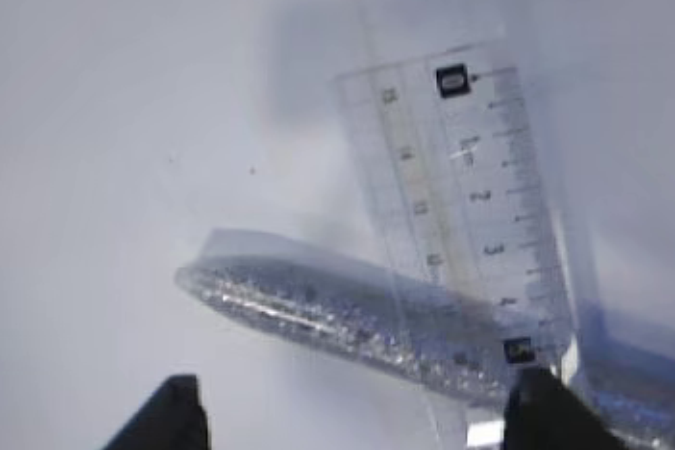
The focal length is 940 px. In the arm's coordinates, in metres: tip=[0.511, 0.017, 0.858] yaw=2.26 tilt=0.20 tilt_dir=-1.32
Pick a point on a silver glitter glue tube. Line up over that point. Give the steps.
Silver glitter glue tube: pixel (374, 318)
Where the gripper would land: (403, 223)
Gap right in the image ≈ -0.005 m
Gap up in the image ≈ -0.019 m
Image right, in the arm's axes = (cos(yaw), sin(yaw)) = (cos(2.26), sin(2.26)) = (-0.636, 0.772)
Image up, in the arm's axes = (-sin(yaw), cos(yaw)) = (-0.772, -0.636)
Move = gap right × image right + gap up × image up = -0.005 × (-0.636, 0.772) + (-0.019) × (-0.772, -0.636) = (0.018, 0.008) m
Goal = tip + move = (0.511, 0.017) + (0.018, 0.008) = (0.529, 0.025) m
Length of the move = √(0.018² + 0.008²) = 0.01970 m
Lined up to begin with (within 0.02 m)? 0.01970 < 0.02, so yes
